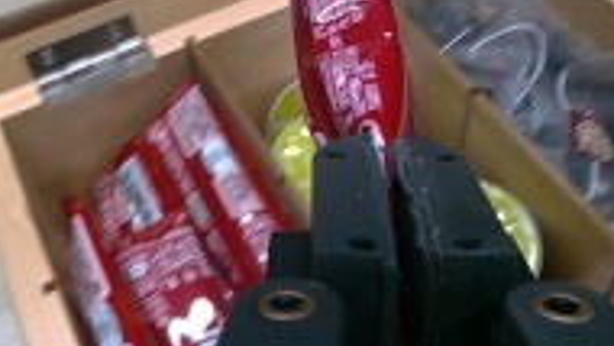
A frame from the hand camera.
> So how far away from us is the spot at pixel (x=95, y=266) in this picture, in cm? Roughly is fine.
I'd estimate 19 cm.
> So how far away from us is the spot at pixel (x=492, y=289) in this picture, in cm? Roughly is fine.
I'd estimate 8 cm.
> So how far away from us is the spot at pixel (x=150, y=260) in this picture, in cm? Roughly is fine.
I'd estimate 20 cm.
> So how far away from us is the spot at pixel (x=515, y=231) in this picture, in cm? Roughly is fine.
I'd estimate 22 cm.
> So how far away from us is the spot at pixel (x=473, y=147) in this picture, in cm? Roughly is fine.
I'd estimate 24 cm.
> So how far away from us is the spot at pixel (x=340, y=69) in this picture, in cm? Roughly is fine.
I'd estimate 13 cm.
